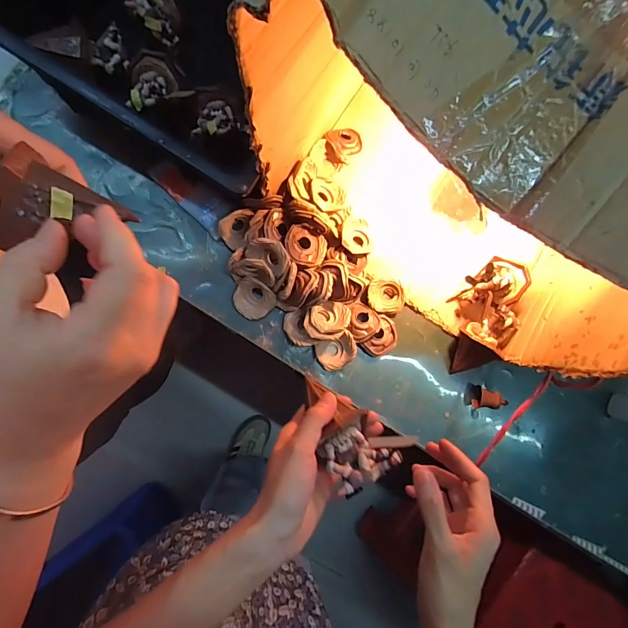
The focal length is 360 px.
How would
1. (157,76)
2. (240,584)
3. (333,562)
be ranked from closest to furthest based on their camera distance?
(240,584)
(157,76)
(333,562)

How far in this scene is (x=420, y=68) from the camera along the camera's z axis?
0.20 meters

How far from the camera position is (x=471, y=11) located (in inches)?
7.96

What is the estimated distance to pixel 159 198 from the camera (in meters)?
0.45

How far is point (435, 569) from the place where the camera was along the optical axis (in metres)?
0.27

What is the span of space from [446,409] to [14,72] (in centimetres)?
68.0

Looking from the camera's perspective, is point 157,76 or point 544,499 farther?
point 544,499

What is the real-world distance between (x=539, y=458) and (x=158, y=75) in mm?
687

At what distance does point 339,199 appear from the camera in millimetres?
465

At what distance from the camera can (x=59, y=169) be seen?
239mm

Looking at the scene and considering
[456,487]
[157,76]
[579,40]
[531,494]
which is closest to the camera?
[579,40]

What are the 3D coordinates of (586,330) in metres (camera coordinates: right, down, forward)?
(0.266, 0.016, 0.353)

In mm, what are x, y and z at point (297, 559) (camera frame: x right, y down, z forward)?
(-28, 425, 626)

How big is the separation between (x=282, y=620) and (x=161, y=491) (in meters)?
0.61

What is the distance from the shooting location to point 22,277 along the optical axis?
0.17 m

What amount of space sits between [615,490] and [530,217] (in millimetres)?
516

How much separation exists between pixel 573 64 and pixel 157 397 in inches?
41.10

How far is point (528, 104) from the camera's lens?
0.22 metres

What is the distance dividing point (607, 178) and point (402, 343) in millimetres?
305

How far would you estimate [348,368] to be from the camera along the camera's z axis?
0.47m

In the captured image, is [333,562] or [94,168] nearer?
[94,168]

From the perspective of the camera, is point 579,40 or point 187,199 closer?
point 579,40

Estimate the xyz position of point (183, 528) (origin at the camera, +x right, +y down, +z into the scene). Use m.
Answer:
(-0.195, 0.321, 0.543)
